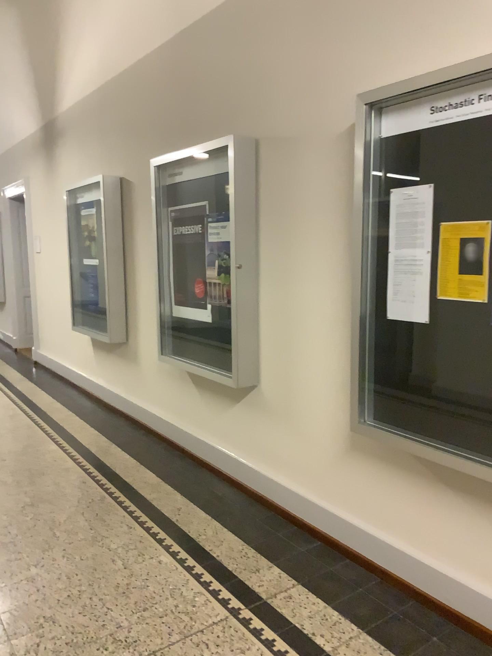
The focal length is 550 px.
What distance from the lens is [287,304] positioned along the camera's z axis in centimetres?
310

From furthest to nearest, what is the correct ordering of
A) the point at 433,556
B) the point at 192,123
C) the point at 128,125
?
the point at 128,125 > the point at 192,123 > the point at 433,556

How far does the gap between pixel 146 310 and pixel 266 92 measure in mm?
2153

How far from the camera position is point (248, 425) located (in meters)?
3.49

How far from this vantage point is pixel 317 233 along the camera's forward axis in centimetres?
283

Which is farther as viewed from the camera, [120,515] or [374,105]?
[120,515]

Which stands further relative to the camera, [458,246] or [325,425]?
[325,425]

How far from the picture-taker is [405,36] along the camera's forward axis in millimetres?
2287

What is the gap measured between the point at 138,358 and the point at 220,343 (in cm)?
137

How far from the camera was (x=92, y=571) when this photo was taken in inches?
105

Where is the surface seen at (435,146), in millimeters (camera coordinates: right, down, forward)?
(741, -678, 2123)

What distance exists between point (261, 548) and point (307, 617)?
0.55 m

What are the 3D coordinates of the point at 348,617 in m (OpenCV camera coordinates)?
(0.44, 1.26, 2.32)

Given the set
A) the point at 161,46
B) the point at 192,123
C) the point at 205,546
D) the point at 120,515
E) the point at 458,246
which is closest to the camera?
the point at 458,246

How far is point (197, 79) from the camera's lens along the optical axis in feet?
12.1

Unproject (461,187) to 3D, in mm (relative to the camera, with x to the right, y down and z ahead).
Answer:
(808, -500, 2043)

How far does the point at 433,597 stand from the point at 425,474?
532 millimetres

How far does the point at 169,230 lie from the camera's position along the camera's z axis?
407cm

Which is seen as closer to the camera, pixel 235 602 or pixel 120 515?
pixel 235 602

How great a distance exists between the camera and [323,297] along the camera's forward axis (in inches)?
111

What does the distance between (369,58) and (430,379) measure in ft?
4.72

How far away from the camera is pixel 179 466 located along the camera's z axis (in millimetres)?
3949

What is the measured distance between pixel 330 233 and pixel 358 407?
87 centimetres
